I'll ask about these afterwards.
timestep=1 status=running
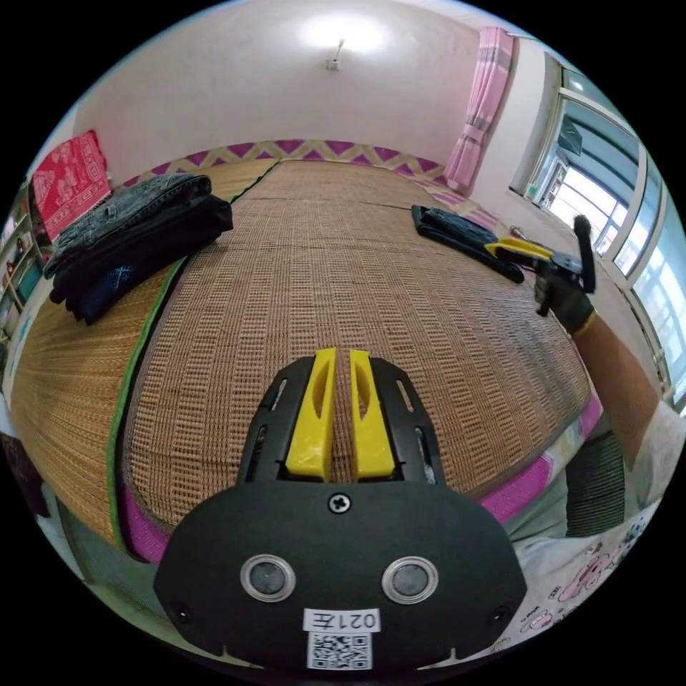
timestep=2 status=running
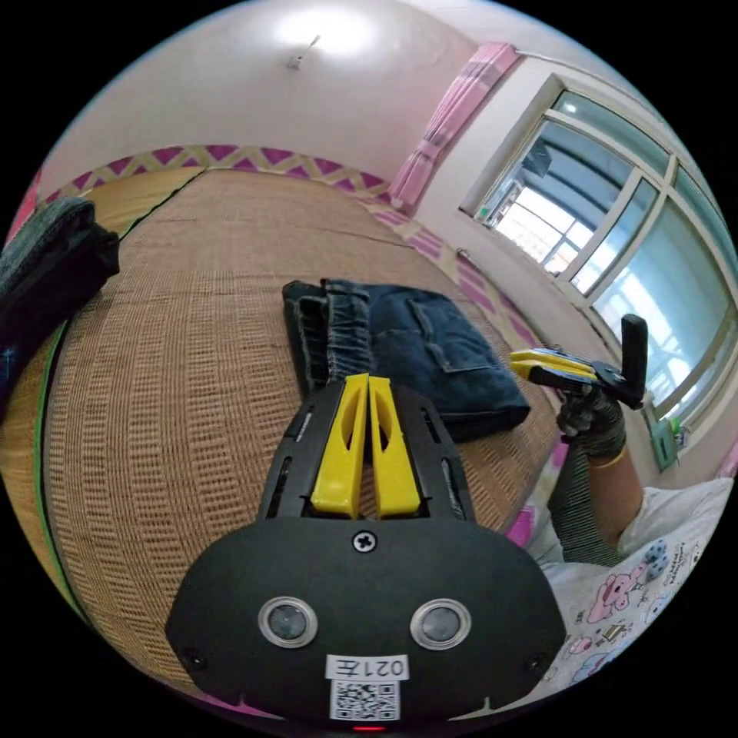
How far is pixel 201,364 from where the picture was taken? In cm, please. approximately 20.3 cm
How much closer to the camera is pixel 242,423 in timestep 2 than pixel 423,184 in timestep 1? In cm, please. 106.5 cm
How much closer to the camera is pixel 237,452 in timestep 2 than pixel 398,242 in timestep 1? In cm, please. 30.0 cm
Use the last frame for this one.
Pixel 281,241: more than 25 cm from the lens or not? yes
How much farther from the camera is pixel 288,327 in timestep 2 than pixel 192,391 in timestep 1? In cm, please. 8.3 cm
